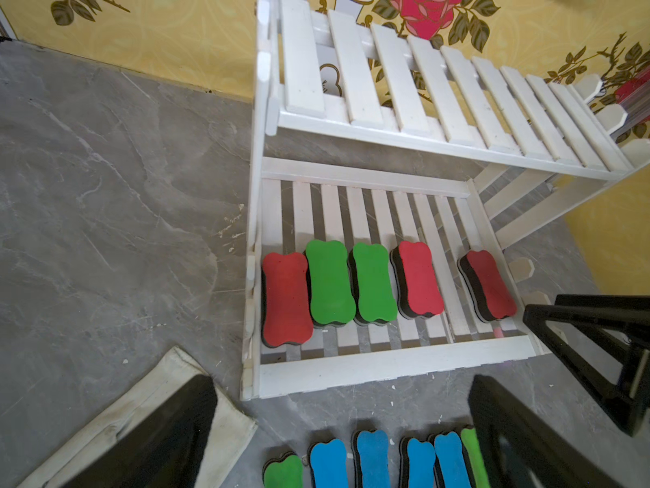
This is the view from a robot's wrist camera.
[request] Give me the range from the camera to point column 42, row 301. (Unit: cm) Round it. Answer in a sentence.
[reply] The camera's distance to point column 42, row 301 comes out to 31 centimetres.
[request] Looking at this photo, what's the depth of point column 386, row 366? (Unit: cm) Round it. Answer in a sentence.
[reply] From the viewpoint of this photo, point column 386, row 366 is 23 centimetres away.
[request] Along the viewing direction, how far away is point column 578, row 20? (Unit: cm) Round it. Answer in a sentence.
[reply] Point column 578, row 20 lies at roughly 44 centimetres from the camera.
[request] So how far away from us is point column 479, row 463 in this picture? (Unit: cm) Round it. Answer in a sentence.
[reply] From the lens, point column 479, row 463 is about 33 centimetres away.
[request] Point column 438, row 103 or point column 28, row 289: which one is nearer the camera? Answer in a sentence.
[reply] Out of point column 438, row 103 and point column 28, row 289, closest to the camera is point column 438, row 103.
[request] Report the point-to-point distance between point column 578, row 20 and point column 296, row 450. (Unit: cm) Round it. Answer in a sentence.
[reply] Point column 578, row 20 and point column 296, row 450 sit about 75 centimetres from each other.
